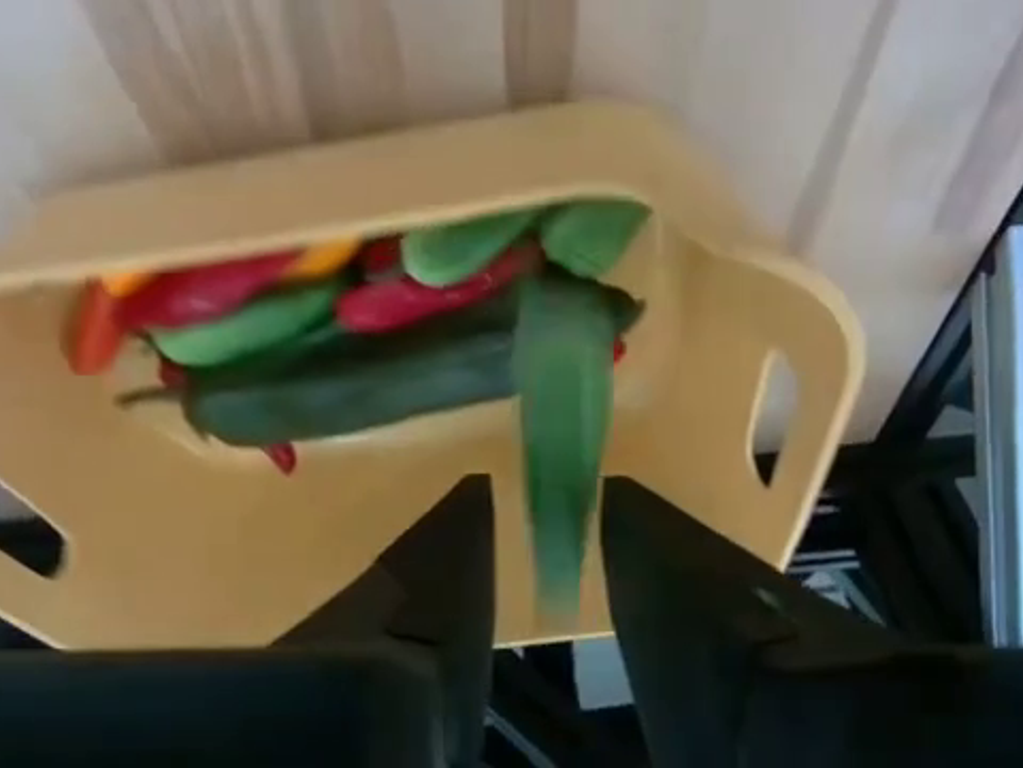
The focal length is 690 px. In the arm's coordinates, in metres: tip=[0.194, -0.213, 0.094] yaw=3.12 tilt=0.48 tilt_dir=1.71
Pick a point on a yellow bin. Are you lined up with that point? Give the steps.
Yellow bin: at (214, 545)
Going straight down, the gripper lands at: (500, 229)
Error right in the picture ≈ -0.099 m
Error up in the picture ≈ -0.119 m
Picture right, in the arm's axes = (cos(yaw), sin(yaw)) = (cos(3.12), sin(3.12)) = (-1.000, 0.022)
Picture up, in the arm's axes = (-sin(yaw), cos(yaw)) = (-0.022, -1.000)
Move = error right * picture right + error up * picture up = -0.099 * (-1.000, 0.022) + (-0.119) * (-0.022, -1.000) = (0.102, 0.117) m
Goal = tip + move = (0.194, -0.213) + (0.102, 0.117) = (0.296, -0.096) m
Distance to move = sqrt(0.102^2 + 0.117^2) = 0.155 m
Lined up (within 0.02 m)? 0.155 >= 0.02, so no
